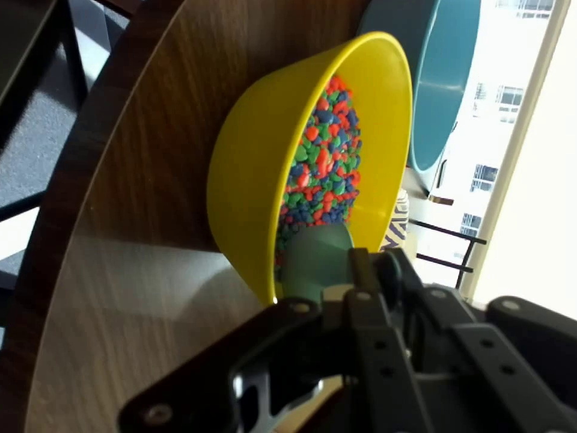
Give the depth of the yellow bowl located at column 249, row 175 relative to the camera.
About 195 millimetres.
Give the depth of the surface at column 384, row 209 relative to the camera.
About 330 millimetres.
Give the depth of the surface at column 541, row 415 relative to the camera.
About 72 millimetres.
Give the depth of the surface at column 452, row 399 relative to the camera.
About 88 millimetres.
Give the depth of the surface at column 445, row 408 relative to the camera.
About 85 millimetres.
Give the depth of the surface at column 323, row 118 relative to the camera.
About 244 millimetres.
